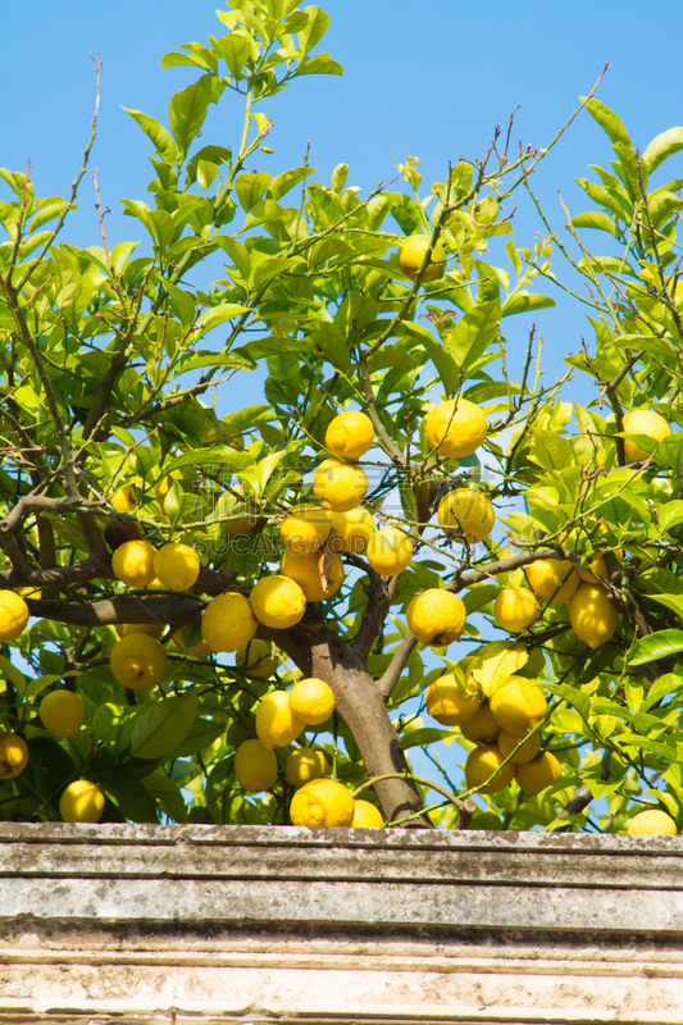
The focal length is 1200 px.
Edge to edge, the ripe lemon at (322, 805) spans six centimetres.
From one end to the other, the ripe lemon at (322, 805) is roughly eight centimetres.
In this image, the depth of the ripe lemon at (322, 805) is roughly one hundred forty-eight centimetres.
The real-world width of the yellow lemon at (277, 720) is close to six centimetres.
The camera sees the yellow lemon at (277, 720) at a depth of one hundred fifty-nine centimetres.
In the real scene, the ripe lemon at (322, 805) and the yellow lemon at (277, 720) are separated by fifteen centimetres, point to point.
